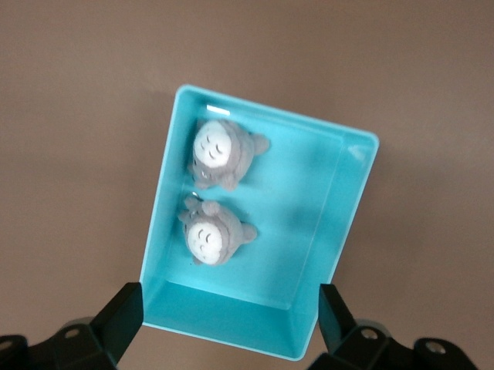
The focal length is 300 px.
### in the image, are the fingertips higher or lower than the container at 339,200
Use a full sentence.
The fingertips are lower in the image.

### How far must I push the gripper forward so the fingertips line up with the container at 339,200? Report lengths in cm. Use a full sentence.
For the fingertips to be even with the container at 339,200, the arm must advance 25.2 cm.

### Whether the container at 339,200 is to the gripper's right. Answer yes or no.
Yes

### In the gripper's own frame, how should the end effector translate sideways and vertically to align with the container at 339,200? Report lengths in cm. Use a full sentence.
The alignment correction needed for the container at 339,200 in the gripper's own frame is 13.4 cm right and 2.3 cm up.

